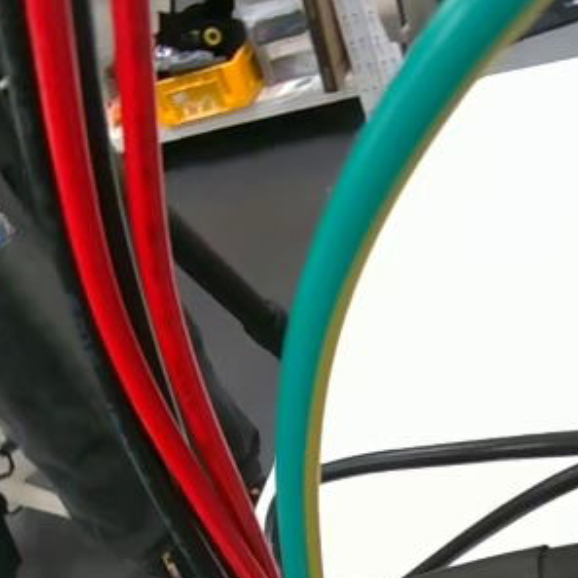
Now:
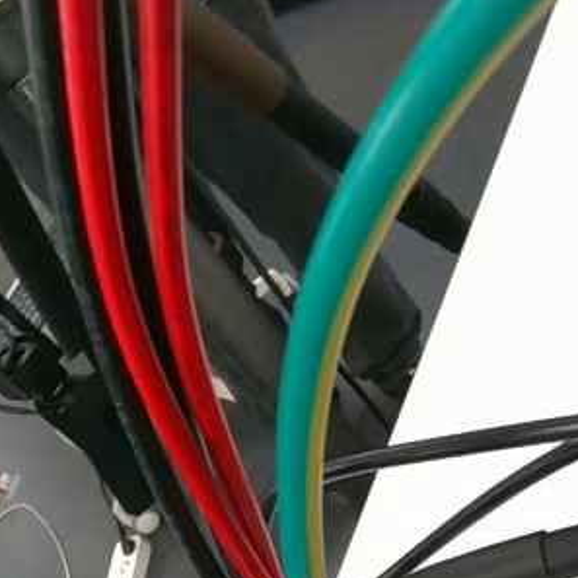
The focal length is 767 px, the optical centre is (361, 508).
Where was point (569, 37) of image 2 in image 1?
[407, 206]
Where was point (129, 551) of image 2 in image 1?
out of view
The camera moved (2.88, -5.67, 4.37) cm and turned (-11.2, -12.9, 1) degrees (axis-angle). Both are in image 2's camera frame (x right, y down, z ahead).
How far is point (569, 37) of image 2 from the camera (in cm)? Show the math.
Match in image 1: (407, 206)
Lens distortion: too large to triangulate
Depth ~ 53.1 cm
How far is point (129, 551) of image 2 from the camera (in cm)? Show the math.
Match in image 1: out of view, so can't triangulate
Depth ~ 139.4 cm
